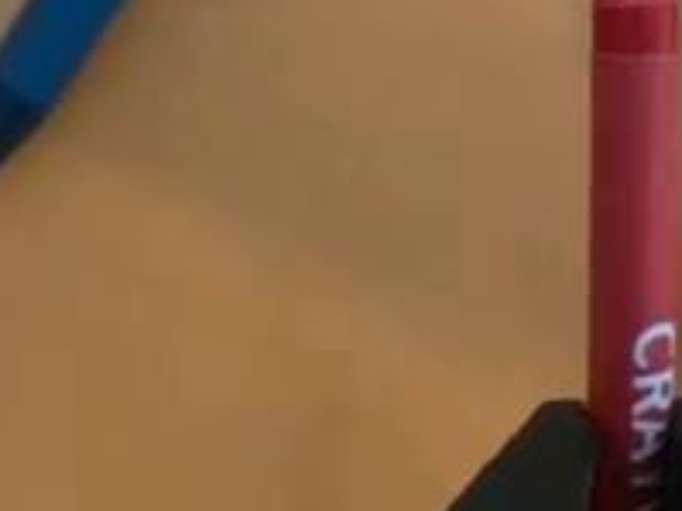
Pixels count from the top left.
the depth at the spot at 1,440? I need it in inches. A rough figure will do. 5
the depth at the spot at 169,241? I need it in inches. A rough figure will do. 5
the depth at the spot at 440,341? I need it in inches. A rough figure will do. 5
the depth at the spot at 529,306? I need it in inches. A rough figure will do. 5
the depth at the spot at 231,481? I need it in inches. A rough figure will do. 5
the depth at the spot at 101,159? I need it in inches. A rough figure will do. 5
